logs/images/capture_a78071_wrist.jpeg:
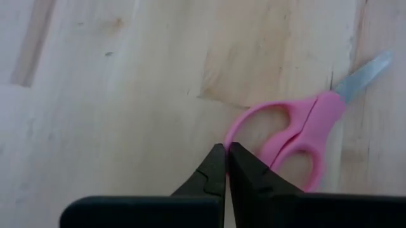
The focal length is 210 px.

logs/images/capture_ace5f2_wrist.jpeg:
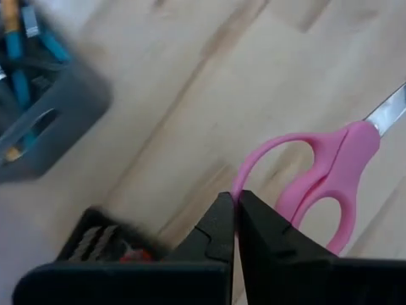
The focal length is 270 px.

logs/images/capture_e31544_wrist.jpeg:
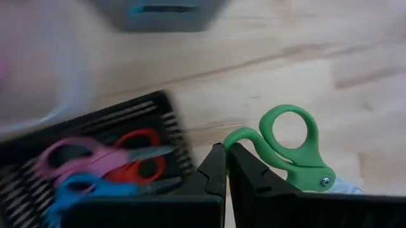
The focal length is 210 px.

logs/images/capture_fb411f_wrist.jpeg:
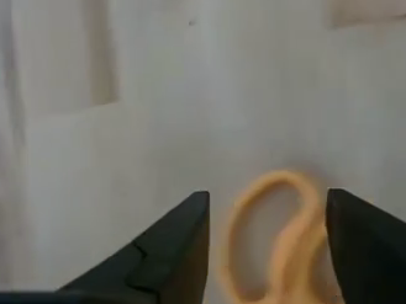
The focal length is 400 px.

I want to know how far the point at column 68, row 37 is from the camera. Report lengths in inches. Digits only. 6.7
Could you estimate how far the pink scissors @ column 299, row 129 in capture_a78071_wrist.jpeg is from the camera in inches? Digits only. 4.5
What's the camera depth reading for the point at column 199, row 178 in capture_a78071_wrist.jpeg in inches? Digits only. 2.7
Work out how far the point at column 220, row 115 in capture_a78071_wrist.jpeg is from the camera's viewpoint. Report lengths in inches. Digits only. 4.5
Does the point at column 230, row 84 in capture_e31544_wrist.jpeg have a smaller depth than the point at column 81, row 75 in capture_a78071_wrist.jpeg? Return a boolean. False
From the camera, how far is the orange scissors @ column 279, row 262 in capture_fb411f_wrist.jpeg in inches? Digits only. 5.7
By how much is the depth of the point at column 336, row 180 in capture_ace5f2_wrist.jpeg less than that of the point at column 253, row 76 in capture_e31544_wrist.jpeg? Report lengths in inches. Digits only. 5.0
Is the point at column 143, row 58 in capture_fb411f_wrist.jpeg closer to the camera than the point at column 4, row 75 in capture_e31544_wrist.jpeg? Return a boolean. True
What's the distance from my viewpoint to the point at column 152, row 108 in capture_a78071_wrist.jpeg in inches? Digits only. 4.3
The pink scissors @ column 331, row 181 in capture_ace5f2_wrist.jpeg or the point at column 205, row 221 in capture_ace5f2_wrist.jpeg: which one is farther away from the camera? pink scissors @ column 331, row 181 in capture_ace5f2_wrist.jpeg
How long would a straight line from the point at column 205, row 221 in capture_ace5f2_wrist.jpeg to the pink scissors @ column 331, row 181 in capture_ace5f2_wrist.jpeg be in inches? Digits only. 2.4
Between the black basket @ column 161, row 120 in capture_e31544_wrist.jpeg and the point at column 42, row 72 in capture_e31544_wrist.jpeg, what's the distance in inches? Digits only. 5.0
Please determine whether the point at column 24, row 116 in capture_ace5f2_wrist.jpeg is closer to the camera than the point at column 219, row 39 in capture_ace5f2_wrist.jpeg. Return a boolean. True
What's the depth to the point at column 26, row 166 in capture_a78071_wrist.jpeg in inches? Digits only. 3.9
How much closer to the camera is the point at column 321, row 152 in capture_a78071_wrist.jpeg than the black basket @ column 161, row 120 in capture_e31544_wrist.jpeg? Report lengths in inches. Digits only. 4.0
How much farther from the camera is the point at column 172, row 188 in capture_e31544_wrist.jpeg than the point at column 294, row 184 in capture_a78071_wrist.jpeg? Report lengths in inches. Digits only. 3.7
